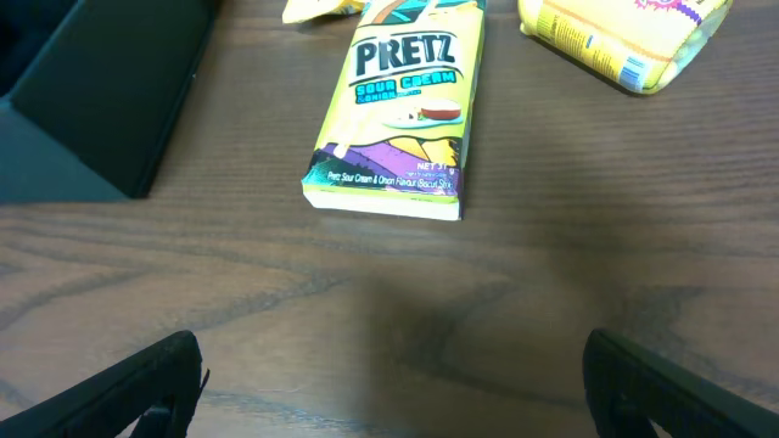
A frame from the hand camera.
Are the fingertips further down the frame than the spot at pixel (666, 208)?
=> yes
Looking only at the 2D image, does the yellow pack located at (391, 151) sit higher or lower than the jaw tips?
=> higher
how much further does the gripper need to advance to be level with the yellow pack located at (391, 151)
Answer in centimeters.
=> around 11.4 cm
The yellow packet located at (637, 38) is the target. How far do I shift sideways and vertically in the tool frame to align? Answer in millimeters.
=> 124 mm to the right, then 71 mm up
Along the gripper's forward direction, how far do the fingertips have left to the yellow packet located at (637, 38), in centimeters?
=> around 14.3 cm
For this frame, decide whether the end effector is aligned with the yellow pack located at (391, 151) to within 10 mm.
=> no
